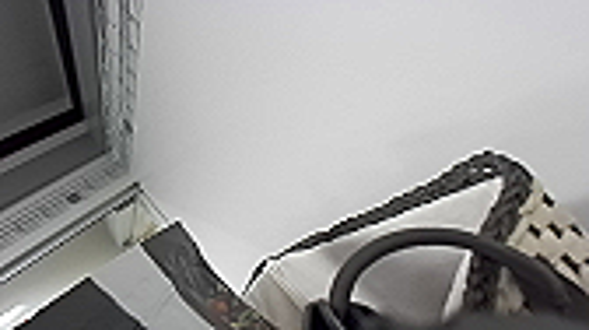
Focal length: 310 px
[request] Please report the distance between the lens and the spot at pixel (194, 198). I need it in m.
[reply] 1.057 m.
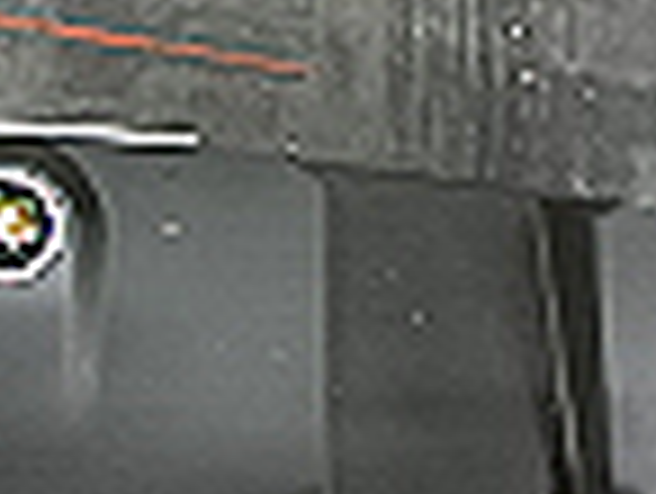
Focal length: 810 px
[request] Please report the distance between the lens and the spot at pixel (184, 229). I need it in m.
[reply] 0.426 m.
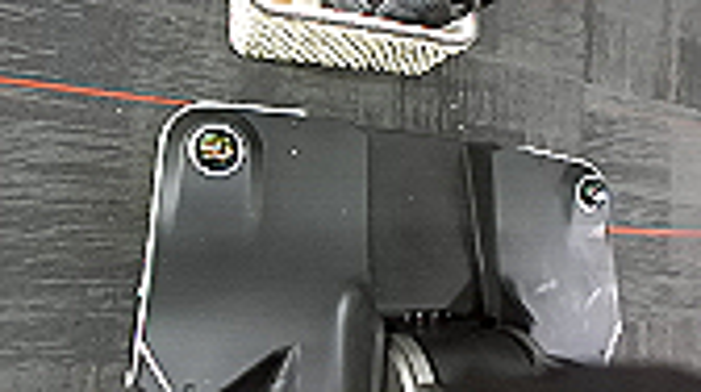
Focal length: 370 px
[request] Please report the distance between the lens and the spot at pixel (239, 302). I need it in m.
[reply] 0.382 m.
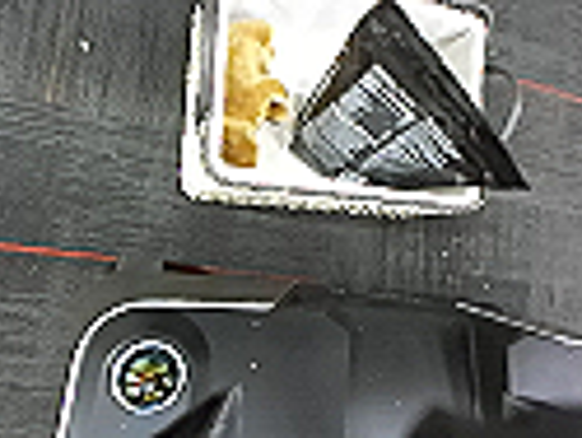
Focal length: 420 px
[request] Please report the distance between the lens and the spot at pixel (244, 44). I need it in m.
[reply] 0.556 m.
